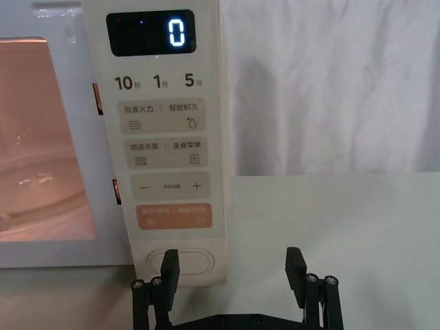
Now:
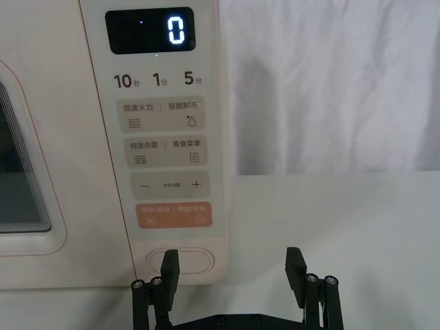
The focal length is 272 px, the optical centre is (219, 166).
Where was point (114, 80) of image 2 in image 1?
[115, 81]
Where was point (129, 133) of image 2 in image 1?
[130, 134]
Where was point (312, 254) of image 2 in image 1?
[312, 254]
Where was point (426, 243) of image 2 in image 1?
[425, 244]
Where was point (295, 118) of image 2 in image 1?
[295, 119]
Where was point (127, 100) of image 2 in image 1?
[128, 102]
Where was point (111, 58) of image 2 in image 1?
[112, 60]
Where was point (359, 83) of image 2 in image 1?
[358, 84]
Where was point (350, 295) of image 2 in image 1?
[350, 296]
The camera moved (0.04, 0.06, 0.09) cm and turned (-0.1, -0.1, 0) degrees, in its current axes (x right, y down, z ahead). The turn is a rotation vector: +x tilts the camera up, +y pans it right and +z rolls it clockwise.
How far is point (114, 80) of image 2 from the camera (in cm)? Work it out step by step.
Match in image 1: (115, 81)
Lens distortion: small
With the camera's turn undone = (115, 81) rotated by (0.1, 0.1, 0) degrees = (115, 81)
Parallax in x = 115 − 114 = 1 px, too small to triangulate
Depth ≈ 17.4 cm
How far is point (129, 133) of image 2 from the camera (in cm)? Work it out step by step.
Match in image 1: (130, 134)
Lens distortion: small
With the camera's turn undone = (130, 134) rotated by (0.1, 0.1, 0) degrees = (131, 134)
Parallax in x = 131 − 129 = 2 px, too small to triangulate
Depth ≈ 18.7 cm
